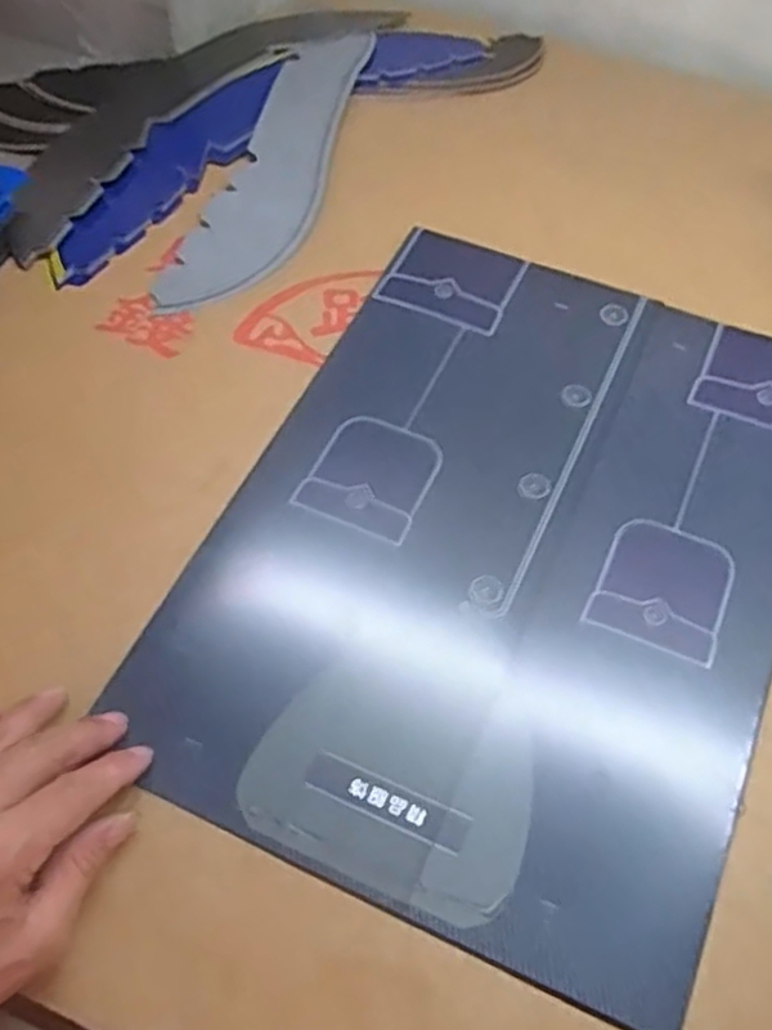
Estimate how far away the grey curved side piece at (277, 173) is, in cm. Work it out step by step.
Edges: (356, 31), (189, 311)
Real size ≈ 22.6 cm
Size in the image = √((356 − 189)² + (311 − 31)²) = 326 px
Focal length ≈ 850 px
Distance = focal length × real size / size in the image = 850 × 22.6 / 326 = 58.9 cm
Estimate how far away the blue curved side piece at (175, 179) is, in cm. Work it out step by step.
Edges: (51, 257), (281, 67)
Real size ≈ 20.4 cm
Size in the image = √((281 − 51)² + (257 − 67)²) = 298 px
Distance = focal length × real size / size in the image = 850 × 20.4 / 298 = 58.2 cm
